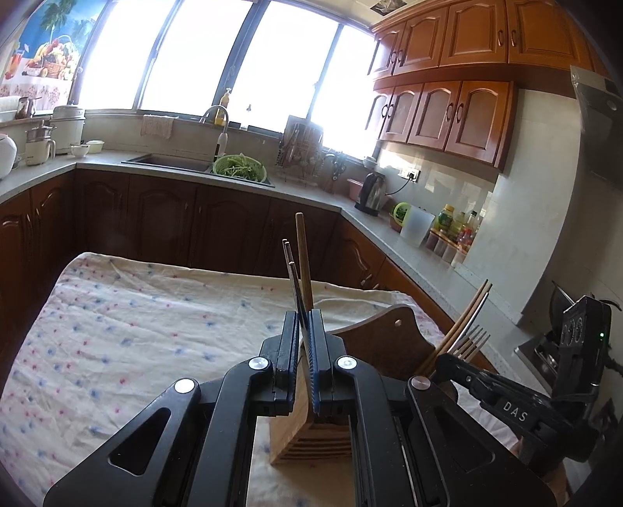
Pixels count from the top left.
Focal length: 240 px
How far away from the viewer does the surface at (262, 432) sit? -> 21.1 centimetres
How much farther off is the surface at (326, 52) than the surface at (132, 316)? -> 108.1 centimetres
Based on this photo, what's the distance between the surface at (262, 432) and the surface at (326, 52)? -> 213.8 centimetres
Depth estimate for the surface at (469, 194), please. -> 100.6 centimetres
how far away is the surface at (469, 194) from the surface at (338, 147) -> 108.0 centimetres
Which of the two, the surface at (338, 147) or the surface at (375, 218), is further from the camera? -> the surface at (338, 147)
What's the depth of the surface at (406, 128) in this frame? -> 113.5 centimetres
